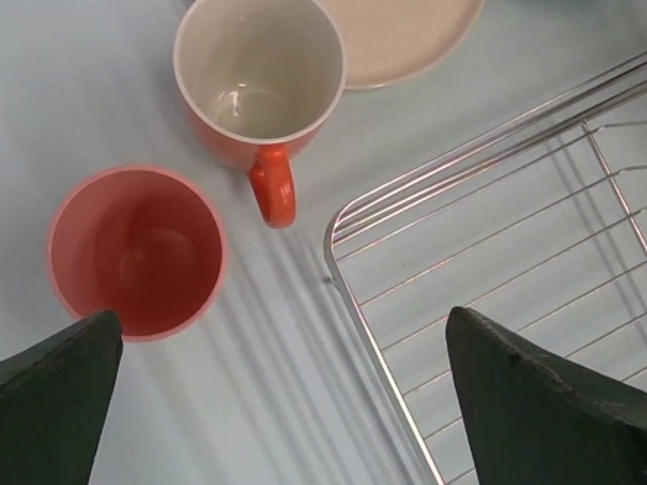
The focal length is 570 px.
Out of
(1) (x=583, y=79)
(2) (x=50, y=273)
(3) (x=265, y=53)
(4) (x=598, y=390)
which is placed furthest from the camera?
(1) (x=583, y=79)

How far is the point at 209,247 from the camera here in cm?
29.5

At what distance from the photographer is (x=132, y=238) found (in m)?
0.34

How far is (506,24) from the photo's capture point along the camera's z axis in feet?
1.34

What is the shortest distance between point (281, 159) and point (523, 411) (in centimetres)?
19.4

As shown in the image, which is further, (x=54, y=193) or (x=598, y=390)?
(x=54, y=193)

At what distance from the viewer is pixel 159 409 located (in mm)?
335

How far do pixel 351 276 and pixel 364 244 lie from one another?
0.02 meters

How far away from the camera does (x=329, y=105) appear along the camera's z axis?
27.3 cm

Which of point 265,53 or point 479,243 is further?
point 479,243

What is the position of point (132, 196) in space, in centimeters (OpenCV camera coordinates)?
(-9.7, -2.3, 28.4)

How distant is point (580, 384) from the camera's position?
0.309 ft

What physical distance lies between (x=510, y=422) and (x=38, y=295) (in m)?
0.30

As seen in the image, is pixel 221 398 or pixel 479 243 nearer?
pixel 221 398

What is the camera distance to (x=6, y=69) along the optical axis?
340mm

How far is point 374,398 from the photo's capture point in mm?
360

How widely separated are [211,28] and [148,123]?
88 mm

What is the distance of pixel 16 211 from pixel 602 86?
0.40 metres

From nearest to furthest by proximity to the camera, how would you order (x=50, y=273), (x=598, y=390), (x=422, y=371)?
(x=598, y=390) < (x=50, y=273) < (x=422, y=371)

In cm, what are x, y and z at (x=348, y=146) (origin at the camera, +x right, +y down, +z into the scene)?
(1.6, -6.2, 37.7)

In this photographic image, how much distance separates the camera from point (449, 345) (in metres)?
0.15

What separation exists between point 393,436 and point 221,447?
108 mm

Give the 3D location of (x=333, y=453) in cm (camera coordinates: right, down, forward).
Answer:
(0.6, 13.1, 35.1)
